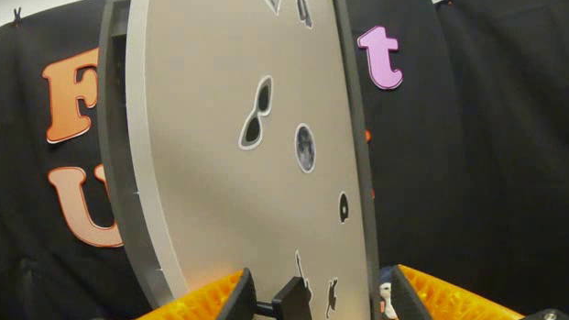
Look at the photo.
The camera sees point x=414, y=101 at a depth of 94.1 centimeters.
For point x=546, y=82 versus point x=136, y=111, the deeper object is point x=546, y=82.
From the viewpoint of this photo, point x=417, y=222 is 94.4 centimeters away.
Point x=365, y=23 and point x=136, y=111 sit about 96.6 centimeters from each other.
